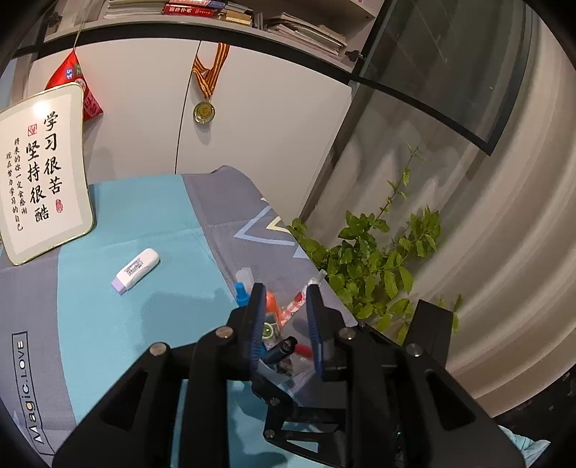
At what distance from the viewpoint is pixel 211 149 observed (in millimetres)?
589

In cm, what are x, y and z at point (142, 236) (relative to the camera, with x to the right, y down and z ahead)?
(-22.4, 0.2, 28.4)

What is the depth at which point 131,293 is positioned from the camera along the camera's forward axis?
217mm

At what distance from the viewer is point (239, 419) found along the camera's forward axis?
0.530ft

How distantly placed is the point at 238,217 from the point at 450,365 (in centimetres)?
81.5

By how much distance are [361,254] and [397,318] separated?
0.856 feet

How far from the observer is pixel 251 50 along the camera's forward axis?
42.0cm

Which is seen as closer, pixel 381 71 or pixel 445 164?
pixel 445 164

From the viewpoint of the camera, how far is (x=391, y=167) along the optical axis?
2.150ft

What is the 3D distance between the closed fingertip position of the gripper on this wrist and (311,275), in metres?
0.227

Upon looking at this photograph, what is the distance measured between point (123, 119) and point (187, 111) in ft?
0.589

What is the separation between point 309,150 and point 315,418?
77.2cm

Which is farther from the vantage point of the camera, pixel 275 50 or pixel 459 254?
pixel 459 254

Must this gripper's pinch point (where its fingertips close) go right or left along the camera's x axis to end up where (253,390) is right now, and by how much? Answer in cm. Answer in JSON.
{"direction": "left", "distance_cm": 2.7}

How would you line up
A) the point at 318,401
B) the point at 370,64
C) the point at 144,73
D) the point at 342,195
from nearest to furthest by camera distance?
1. the point at 318,401
2. the point at 144,73
3. the point at 370,64
4. the point at 342,195

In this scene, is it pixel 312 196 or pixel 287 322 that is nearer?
pixel 287 322

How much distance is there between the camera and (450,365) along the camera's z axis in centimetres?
50.5

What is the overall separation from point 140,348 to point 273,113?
65.2 centimetres

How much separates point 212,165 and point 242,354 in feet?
2.147

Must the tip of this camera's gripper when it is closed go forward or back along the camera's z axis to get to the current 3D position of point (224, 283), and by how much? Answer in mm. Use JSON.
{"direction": "forward", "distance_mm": 155}

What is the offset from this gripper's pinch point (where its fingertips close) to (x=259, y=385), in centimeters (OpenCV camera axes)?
(-2.3, 8.1, 1.0)

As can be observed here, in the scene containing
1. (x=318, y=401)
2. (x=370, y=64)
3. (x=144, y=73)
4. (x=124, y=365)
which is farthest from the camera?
(x=370, y=64)

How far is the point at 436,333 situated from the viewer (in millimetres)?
95

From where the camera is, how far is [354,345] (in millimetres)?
71

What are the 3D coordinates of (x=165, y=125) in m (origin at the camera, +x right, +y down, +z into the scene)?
(-0.329, -0.292, 0.470)

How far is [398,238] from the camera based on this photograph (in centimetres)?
65.8

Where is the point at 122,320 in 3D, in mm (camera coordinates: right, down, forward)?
(-193, 99, 189)
